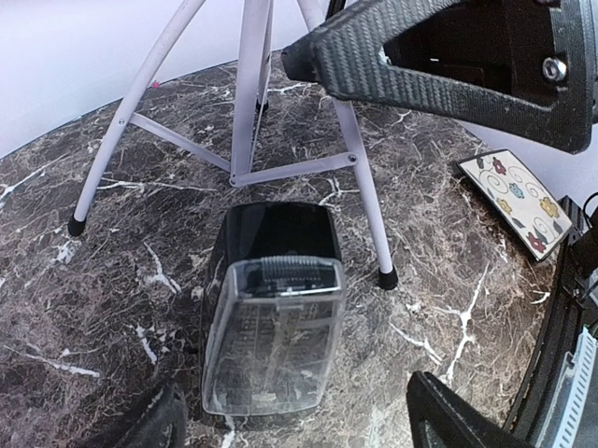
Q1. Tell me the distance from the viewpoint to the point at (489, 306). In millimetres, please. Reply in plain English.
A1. Looks like 331 millimeters.

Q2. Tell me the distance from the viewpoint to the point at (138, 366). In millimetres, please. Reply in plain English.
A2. Looks like 239 millimeters.

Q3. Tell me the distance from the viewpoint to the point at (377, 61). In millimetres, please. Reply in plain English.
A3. Looks like 65 millimeters.

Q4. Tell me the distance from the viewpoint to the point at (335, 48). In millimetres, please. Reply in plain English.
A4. Looks like 64 millimeters.

